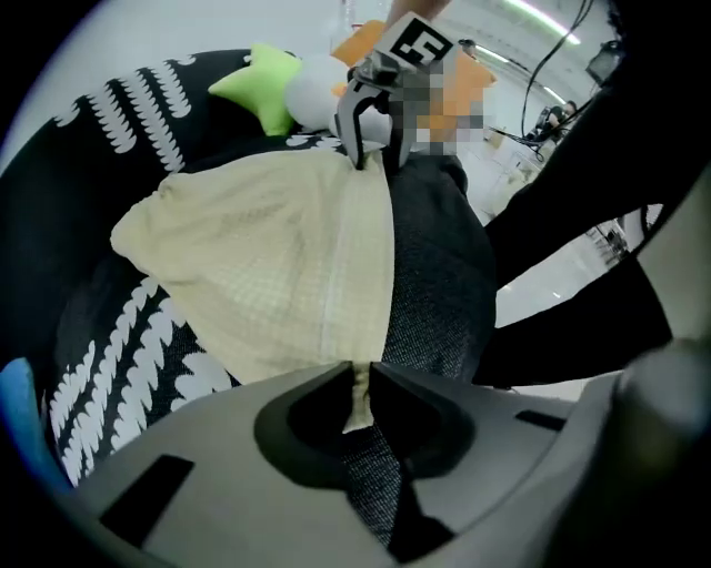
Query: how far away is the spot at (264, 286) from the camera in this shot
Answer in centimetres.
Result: 10.6 centimetres
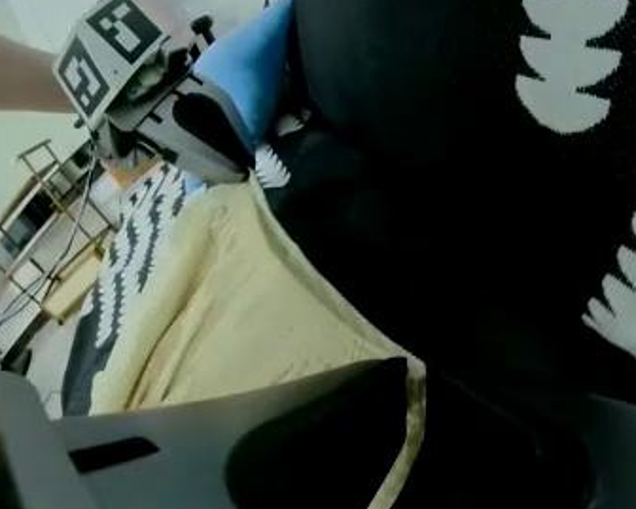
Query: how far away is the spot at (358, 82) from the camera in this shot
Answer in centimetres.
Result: 25.9 centimetres
